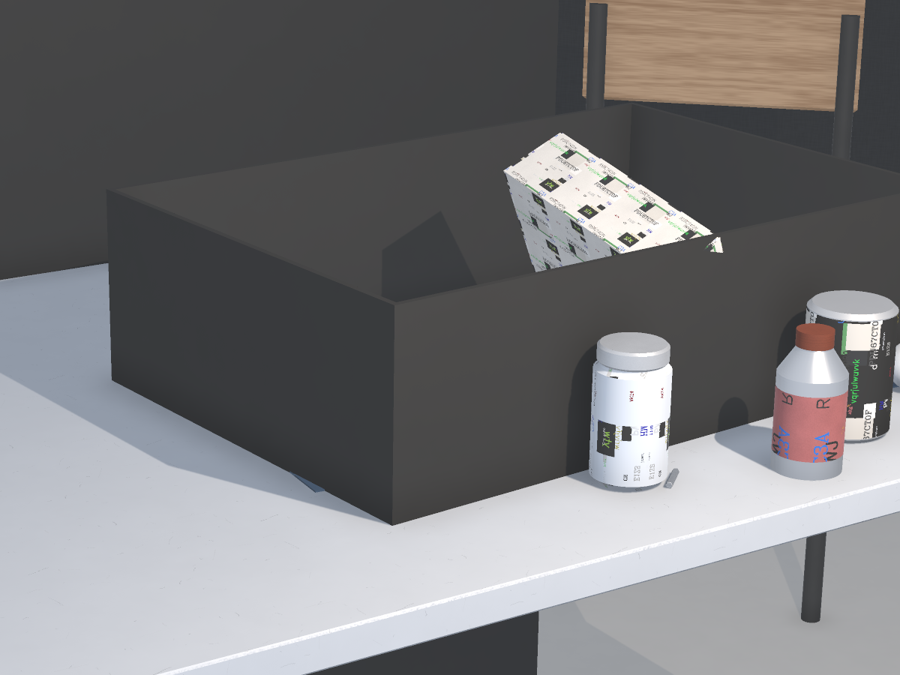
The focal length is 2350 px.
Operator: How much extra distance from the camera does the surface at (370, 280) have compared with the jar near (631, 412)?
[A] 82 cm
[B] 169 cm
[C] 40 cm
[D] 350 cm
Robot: C
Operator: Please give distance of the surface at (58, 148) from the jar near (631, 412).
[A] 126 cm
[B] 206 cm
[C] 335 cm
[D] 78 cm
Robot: D
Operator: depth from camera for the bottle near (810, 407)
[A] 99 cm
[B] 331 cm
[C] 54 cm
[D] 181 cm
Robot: D
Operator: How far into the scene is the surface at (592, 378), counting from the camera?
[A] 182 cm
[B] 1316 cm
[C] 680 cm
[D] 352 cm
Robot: A
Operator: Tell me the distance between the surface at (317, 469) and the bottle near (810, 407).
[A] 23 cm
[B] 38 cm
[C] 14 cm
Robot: B
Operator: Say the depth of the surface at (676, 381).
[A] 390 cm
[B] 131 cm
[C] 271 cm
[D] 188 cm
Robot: D
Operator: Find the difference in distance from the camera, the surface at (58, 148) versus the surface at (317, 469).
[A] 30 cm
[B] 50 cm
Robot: B
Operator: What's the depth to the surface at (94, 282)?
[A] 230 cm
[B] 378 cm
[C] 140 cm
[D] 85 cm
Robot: A
